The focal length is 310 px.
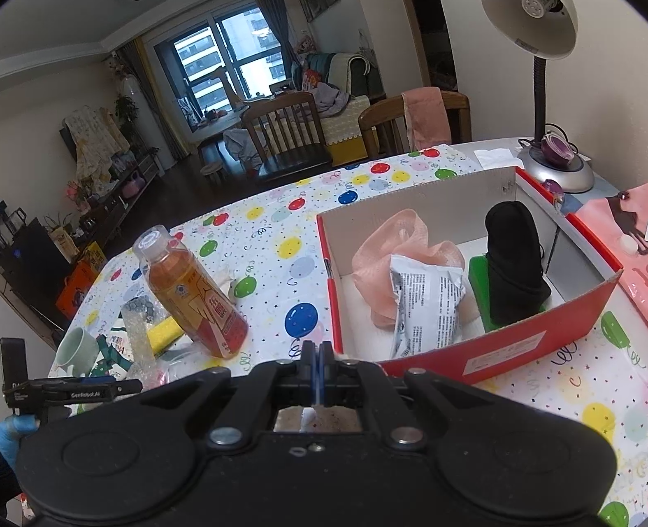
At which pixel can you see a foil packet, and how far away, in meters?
[427,299], 0.258 meters

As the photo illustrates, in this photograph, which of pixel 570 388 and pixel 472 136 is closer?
pixel 570 388

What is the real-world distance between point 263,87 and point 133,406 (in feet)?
16.014

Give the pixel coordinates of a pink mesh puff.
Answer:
(402, 250)

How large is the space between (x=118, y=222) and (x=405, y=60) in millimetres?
3038

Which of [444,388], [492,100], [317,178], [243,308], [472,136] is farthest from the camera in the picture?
[472,136]

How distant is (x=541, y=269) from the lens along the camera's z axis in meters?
0.219

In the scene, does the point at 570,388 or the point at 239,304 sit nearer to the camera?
the point at 570,388

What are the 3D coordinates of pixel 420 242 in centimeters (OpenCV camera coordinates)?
(9.6, -2.1, 29.4)

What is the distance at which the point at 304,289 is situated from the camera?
41.8 cm

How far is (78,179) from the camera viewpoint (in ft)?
7.916

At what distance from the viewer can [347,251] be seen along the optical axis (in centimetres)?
38.5

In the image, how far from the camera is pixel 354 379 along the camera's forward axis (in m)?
0.102

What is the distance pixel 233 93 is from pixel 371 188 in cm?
423.4

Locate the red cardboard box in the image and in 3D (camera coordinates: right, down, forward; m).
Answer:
(530, 345), at (0.178, 0.068, 0.214)

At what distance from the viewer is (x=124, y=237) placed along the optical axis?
2.727 meters

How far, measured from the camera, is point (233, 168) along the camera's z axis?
3106 millimetres

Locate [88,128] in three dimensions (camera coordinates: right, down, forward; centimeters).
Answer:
(-278.1, -164.4, 258.1)

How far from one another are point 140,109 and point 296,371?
487.0 cm

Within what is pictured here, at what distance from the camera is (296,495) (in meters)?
0.043
